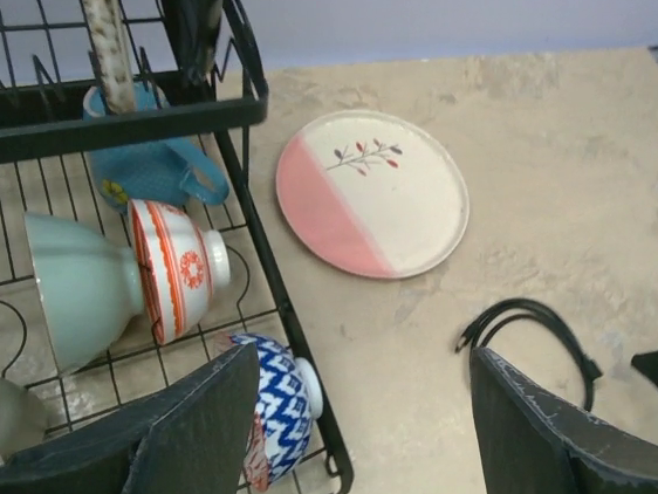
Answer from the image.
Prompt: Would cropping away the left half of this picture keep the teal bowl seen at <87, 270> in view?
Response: no

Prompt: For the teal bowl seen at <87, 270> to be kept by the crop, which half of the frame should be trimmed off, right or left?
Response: right

